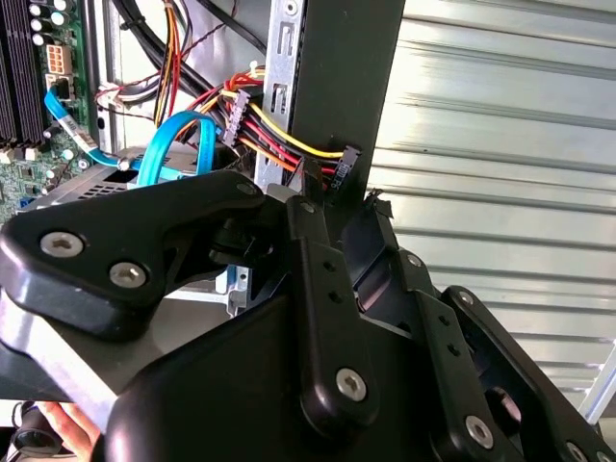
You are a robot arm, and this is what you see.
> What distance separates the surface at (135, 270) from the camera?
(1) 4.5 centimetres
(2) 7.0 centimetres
2
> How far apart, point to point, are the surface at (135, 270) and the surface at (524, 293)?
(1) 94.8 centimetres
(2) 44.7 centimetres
2
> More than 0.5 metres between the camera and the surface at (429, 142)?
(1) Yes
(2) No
2
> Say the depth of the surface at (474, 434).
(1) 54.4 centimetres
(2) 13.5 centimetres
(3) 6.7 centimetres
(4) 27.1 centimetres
3
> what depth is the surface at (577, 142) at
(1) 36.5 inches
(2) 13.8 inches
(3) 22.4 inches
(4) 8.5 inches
2
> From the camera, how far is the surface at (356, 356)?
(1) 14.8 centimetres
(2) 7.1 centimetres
2
